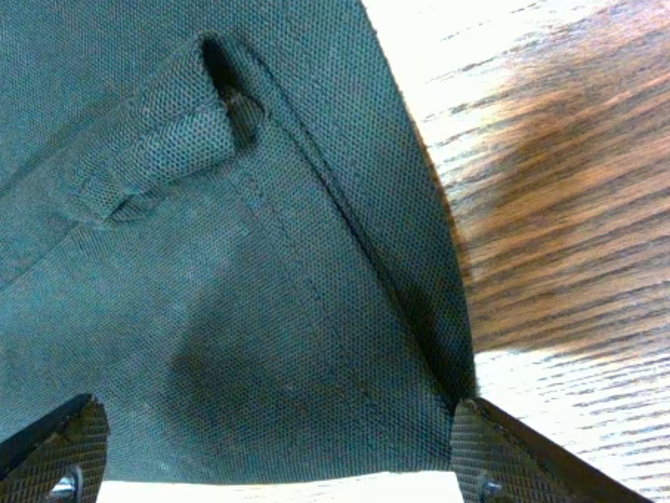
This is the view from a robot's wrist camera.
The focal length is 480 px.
depth from camera for the spot at pixel (533, 222)
Give it in centimetres. A rough figure will do. Write numbers in words.
Answer: Ten centimetres.
Which has more distance from the camera: the spot at pixel (306, 422) or the spot at pixel (25, 416)?
Answer: The spot at pixel (25, 416).
Tell me: the spot at pixel (113, 129) or the spot at pixel (85, 382), which is nearer the camera?
Answer: The spot at pixel (113, 129).
What's the camera's distance to the spot at pixel (488, 394) in centimetres? A rough figure will do. Write numbers in words.
Answer: Twelve centimetres.
